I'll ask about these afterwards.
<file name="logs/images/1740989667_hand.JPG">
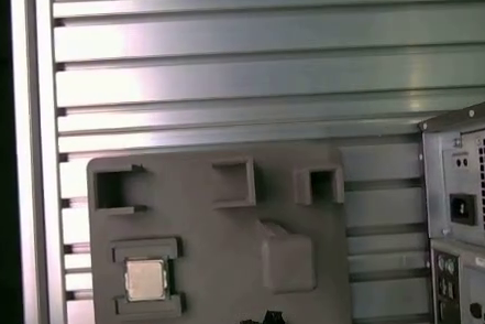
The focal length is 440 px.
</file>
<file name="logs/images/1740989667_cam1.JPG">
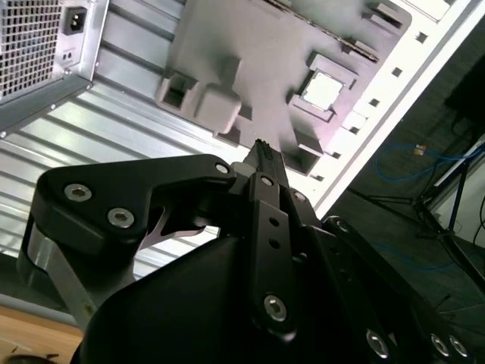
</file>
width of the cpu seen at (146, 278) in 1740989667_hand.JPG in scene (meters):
0.034
